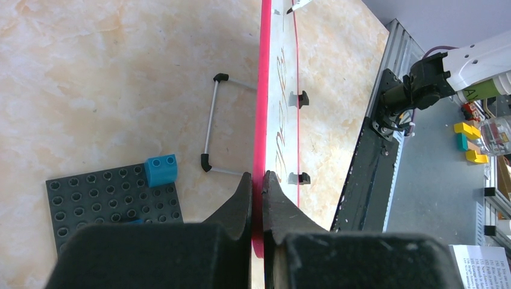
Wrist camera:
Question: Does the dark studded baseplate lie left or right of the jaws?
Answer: Left.

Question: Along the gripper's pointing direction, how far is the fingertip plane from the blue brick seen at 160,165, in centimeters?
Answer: 9.2 cm.

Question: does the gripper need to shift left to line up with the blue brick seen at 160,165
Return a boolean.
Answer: True

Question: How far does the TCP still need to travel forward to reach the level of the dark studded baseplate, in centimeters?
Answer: 6.1 cm.

